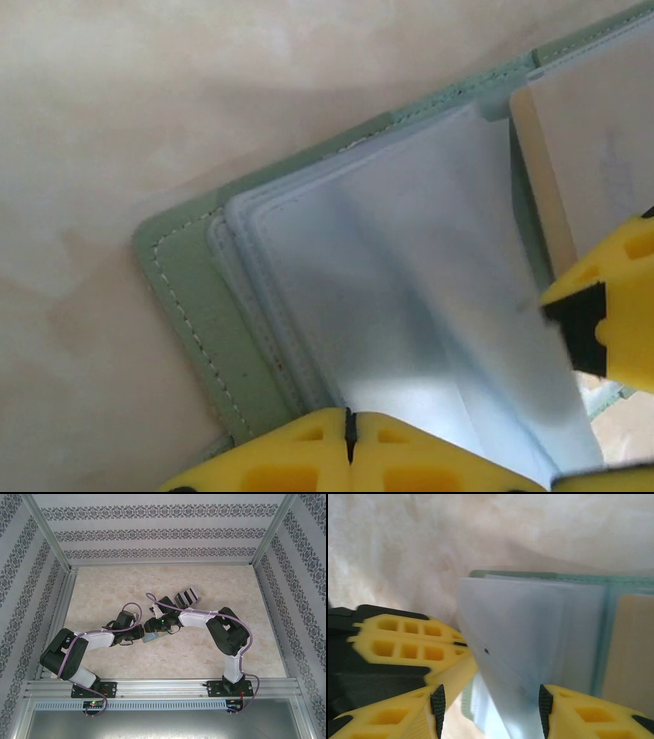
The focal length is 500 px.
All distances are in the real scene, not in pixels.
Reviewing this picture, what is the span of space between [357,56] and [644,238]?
0.244 feet

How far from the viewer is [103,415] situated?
0.08 meters

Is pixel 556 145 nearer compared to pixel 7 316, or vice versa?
pixel 7 316

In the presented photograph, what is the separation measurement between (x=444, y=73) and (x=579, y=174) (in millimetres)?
49

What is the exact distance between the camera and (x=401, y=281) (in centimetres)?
10.7

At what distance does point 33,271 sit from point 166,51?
43 mm

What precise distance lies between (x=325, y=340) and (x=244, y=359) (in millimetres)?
17

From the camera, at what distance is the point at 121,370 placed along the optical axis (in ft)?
0.28

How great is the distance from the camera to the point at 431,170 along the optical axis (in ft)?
0.36

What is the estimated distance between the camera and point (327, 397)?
0.10 m

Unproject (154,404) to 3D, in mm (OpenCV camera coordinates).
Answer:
(-30, 27, 87)

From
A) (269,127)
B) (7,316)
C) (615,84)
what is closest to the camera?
(7,316)

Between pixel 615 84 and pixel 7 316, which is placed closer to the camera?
pixel 7 316

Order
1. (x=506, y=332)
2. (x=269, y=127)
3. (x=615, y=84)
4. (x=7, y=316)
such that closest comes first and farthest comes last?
(x=7, y=316) → (x=269, y=127) → (x=506, y=332) → (x=615, y=84)

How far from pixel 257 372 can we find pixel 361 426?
24 millimetres

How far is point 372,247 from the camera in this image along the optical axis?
0.10 m

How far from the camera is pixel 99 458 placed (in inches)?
3.26

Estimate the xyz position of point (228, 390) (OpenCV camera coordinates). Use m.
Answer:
(-0.018, 0.027, 0.093)

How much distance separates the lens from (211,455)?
0.301ft

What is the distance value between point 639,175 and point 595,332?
0.07m

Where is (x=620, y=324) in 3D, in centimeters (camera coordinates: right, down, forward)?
(6.1, 1.6, 10.0)

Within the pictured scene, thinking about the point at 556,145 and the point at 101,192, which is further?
the point at 556,145

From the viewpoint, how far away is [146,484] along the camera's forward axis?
8.6 cm
